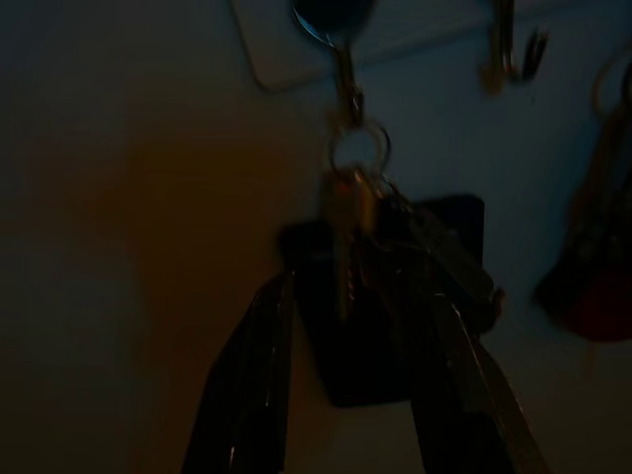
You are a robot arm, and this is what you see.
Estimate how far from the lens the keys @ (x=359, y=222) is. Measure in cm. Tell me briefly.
Close to 11.3 centimetres.
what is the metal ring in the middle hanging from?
a metal hook
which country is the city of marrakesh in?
morocco
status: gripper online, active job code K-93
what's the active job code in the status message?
the active job code is K-93.
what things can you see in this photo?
there are keys on metal rings, some hooks, a dark rectangular thing, something red on the right and two dark gripper fingers.
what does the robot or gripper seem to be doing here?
grabbing or hanging up some keys
